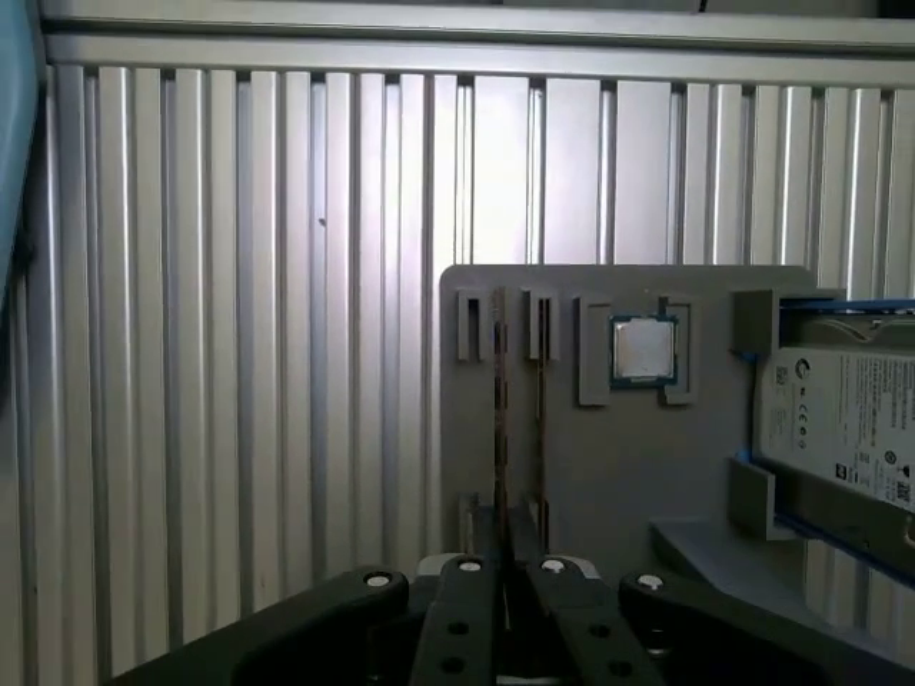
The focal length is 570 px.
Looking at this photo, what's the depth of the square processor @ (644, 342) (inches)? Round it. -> Around 12 in.
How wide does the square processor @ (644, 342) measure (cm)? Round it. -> Around 3 cm.
